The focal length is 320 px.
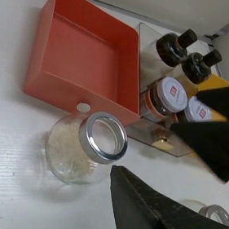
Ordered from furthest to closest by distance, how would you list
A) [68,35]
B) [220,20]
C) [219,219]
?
[220,20] > [68,35] > [219,219]

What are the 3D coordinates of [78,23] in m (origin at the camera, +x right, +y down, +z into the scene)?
(-0.069, -0.170, 0.611)

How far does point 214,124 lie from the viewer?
34.6 cm

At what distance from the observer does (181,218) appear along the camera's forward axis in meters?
0.085

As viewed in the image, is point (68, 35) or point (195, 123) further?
point (68, 35)

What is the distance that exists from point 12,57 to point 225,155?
1.110 feet

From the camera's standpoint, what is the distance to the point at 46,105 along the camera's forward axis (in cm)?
49.6

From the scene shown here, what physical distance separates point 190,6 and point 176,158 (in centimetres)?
40.0

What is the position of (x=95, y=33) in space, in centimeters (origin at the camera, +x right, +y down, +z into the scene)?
(-3.8, -15.7, 63.0)

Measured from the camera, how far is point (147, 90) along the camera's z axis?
569 millimetres

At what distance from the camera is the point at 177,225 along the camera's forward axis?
7.8 cm

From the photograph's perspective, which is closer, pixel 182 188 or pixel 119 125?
pixel 119 125

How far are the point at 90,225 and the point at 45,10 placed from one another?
0.361m

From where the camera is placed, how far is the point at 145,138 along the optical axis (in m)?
0.592

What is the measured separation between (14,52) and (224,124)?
32.9 cm

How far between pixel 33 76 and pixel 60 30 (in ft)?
0.536

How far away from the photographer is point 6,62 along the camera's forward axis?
479 millimetres

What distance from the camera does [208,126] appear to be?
1.140ft

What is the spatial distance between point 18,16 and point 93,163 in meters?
0.289

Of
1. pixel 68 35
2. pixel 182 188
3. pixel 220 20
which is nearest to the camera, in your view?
pixel 68 35

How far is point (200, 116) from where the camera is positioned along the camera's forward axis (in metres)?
0.583

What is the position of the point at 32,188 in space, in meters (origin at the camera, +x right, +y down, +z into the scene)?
(-0.113, 0.102, 0.423)

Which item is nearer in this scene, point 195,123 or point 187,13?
point 195,123
